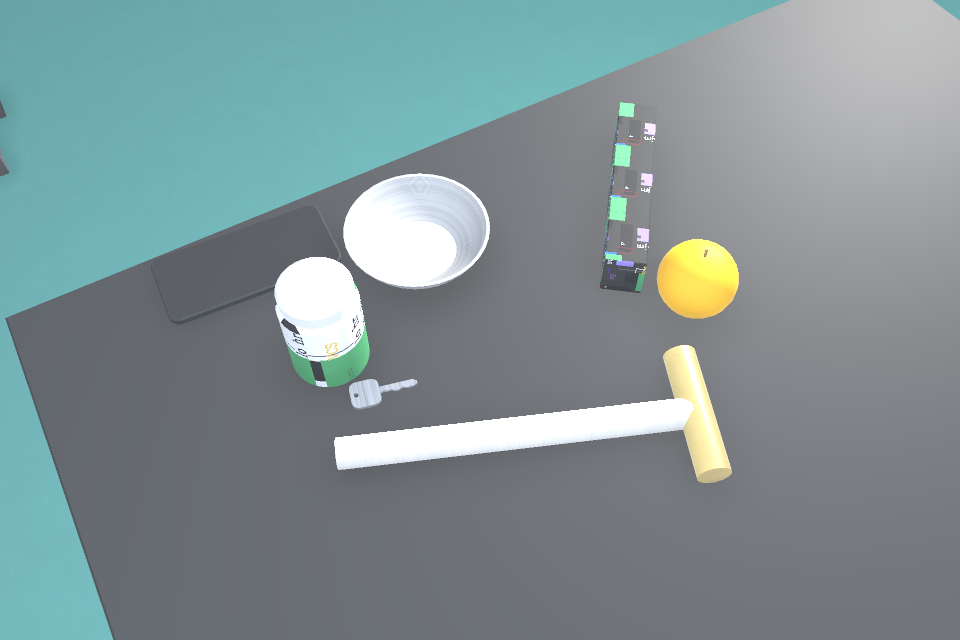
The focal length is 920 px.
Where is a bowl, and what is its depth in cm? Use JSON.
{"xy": [416, 231], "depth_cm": 84.5}
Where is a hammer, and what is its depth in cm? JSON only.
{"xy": [563, 428], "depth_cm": 70.9}
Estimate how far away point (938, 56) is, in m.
0.985
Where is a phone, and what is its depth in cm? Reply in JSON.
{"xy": [239, 263], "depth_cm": 81.9}
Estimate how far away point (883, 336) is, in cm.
78.4
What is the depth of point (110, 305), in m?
0.804
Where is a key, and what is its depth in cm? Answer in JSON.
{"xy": [373, 392], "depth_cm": 75.1}
